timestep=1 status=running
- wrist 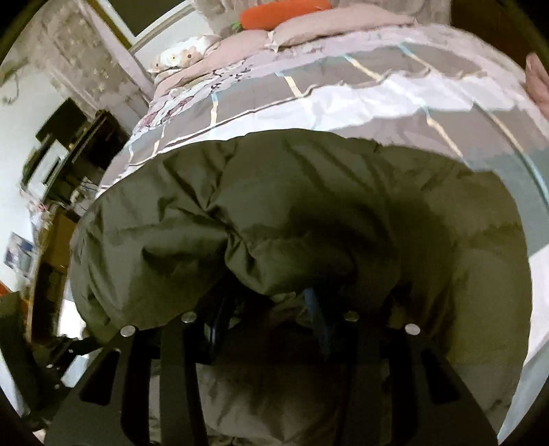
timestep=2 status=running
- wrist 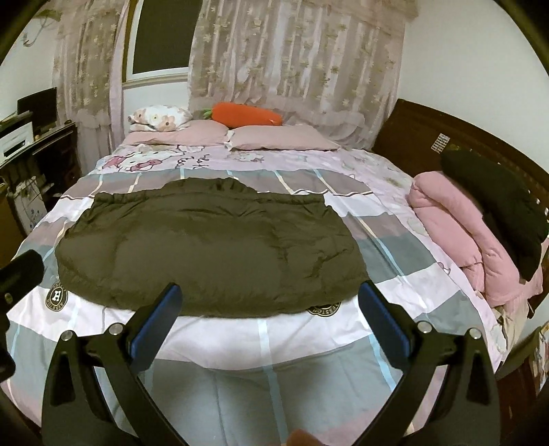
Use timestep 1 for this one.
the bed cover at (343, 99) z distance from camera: 0.367 meters
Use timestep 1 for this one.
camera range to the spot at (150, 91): 1.101 meters
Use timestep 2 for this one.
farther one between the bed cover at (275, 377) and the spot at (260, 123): The spot at (260, 123)
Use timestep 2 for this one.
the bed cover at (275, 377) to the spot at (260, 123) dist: 1.363 meters
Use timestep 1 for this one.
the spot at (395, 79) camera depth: 0.348 meters
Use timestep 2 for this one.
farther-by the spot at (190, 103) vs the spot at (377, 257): 0.695 meters
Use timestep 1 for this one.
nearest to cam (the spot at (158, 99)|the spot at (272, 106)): The spot at (272, 106)
